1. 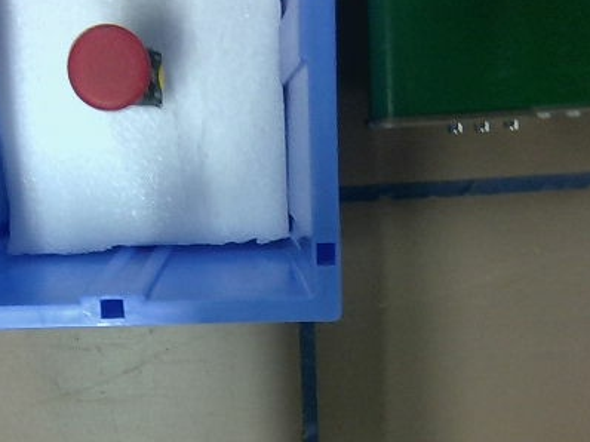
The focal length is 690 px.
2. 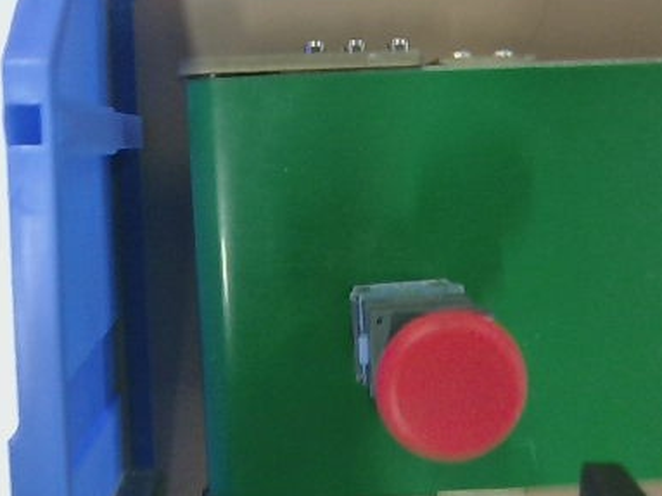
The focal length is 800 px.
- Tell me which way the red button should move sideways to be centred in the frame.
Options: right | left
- left
